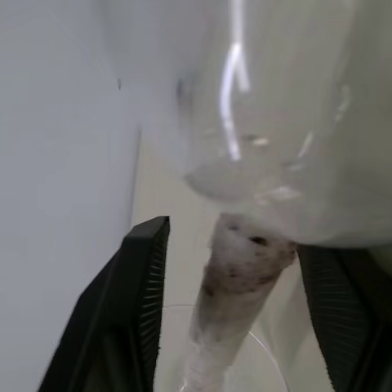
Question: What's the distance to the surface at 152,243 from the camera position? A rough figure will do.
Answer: Roughly 7 cm

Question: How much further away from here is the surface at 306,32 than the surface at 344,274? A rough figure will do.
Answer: Roughly 3 cm

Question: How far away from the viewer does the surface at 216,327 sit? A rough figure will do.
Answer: Roughly 9 cm

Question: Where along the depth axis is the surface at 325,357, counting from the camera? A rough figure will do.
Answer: Roughly 7 cm

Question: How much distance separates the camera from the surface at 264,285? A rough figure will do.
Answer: Roughly 9 cm

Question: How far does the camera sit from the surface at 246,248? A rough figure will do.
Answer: Roughly 9 cm

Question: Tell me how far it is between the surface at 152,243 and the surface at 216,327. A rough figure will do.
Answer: Roughly 3 cm

